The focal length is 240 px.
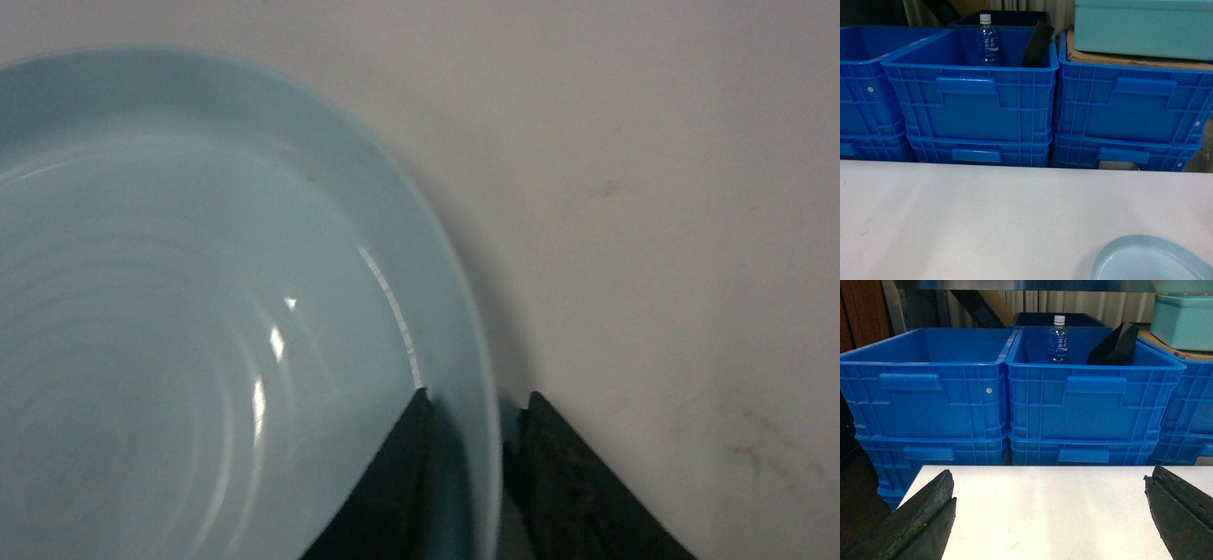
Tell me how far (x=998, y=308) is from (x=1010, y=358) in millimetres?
1043

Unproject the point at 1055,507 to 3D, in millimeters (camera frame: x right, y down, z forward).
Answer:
(42, 139, 400)

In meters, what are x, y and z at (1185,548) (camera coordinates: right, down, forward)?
(0.054, 0.043, 0.082)

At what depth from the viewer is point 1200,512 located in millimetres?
74

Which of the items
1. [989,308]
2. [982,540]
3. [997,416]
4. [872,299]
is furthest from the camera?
[989,308]

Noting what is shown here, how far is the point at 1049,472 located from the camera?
47.3cm

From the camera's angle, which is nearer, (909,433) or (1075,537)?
(1075,537)

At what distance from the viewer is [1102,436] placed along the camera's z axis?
47.7 cm

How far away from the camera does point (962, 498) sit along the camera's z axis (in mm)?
412

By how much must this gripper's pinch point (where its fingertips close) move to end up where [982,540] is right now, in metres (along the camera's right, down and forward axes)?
(-0.080, 0.147, 0.245)

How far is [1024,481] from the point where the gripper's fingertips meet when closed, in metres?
0.361

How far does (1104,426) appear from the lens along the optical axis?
0.463 m

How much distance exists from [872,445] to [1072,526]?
1.395 feet

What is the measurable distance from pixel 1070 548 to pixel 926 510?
1.026 feet

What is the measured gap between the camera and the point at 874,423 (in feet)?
1.509

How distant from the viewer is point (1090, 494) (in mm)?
424

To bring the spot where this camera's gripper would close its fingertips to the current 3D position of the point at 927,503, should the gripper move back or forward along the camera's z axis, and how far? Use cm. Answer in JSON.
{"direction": "back", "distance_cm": 2.2}

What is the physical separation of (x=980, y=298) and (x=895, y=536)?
1.263m

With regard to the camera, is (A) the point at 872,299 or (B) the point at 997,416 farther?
(A) the point at 872,299

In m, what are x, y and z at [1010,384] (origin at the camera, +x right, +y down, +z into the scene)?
(-0.038, -0.074, 0.430)

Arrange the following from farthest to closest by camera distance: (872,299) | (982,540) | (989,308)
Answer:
(989,308), (872,299), (982,540)

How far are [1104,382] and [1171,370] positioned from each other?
0.381ft

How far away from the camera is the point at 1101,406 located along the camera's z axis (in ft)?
1.442

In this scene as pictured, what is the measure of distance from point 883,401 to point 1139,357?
556 mm

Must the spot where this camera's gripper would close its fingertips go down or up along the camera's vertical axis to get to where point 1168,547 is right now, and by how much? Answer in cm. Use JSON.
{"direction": "down", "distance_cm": 2.4}

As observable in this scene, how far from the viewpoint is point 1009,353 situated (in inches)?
18.22

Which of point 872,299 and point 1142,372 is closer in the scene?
point 1142,372
